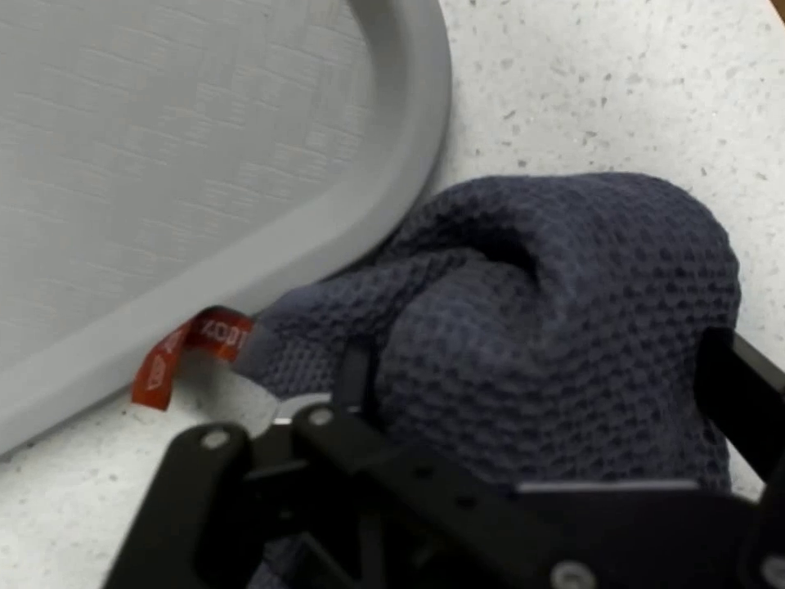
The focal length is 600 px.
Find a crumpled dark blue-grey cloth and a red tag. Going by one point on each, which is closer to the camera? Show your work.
Crumpled dark blue-grey cloth: at (616, 270), depth: about 13.6 cm
Red tag: at (218, 332), depth: about 16.9 cm
Comparison: 13.6 < 16.9
Closer: crumpled dark blue-grey cloth
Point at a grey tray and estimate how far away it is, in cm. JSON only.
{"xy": [141, 164], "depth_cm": 17.3}
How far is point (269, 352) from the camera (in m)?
0.166
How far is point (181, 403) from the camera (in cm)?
19.3
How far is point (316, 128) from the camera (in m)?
0.174
